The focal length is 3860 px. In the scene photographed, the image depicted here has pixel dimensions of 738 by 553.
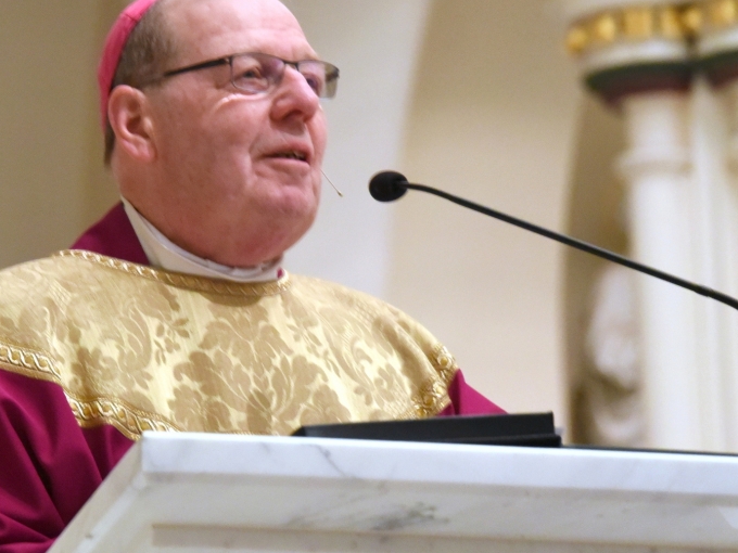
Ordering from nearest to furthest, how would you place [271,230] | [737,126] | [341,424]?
[341,424]
[271,230]
[737,126]

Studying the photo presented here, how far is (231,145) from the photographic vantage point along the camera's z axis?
5.87m

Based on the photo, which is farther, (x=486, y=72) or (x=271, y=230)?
(x=486, y=72)

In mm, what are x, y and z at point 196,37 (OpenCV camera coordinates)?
(-269, -375, 6049)

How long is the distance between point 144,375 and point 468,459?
2.24 m

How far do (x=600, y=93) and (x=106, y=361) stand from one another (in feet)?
21.1

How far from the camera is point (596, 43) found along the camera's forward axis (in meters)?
11.6

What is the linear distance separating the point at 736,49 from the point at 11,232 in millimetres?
4583

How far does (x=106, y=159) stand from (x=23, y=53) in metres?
9.00

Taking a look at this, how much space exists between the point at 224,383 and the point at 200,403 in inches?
4.1

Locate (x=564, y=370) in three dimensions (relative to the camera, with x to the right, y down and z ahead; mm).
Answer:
(820, 393, 16187)

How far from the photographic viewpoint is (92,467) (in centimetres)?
506

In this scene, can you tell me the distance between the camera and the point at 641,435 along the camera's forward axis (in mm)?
15307

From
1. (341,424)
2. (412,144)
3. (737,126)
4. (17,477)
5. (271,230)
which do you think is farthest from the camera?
(412,144)

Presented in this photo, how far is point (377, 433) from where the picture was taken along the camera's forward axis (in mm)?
3654

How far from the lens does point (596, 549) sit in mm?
3706

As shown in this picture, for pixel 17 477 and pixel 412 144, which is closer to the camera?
pixel 17 477

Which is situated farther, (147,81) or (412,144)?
(412,144)

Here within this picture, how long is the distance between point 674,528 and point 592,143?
547 inches

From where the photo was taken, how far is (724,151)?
38.0ft

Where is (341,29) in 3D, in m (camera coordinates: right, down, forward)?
(-0.09, -0.78, 12.21)

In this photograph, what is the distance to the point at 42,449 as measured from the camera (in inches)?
198

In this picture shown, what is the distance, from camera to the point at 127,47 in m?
6.25
